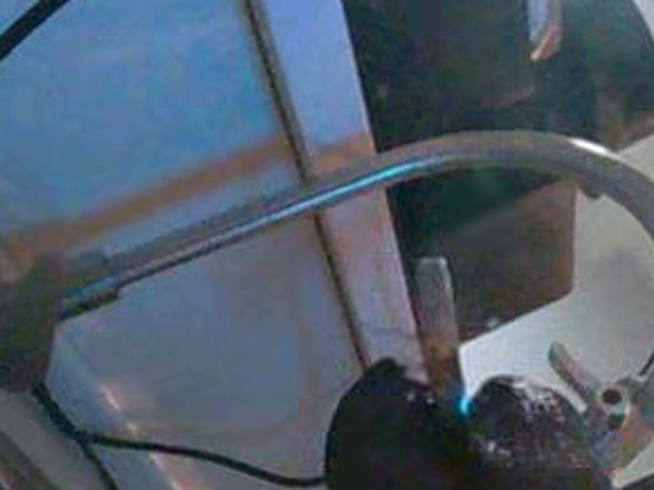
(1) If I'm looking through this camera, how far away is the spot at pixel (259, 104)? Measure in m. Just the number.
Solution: 0.460
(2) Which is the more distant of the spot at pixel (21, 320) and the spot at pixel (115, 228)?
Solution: spot at pixel (115, 228)
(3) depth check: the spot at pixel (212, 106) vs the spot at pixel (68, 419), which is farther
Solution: spot at pixel (68, 419)
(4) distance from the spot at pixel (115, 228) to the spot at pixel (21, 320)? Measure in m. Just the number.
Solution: 0.101
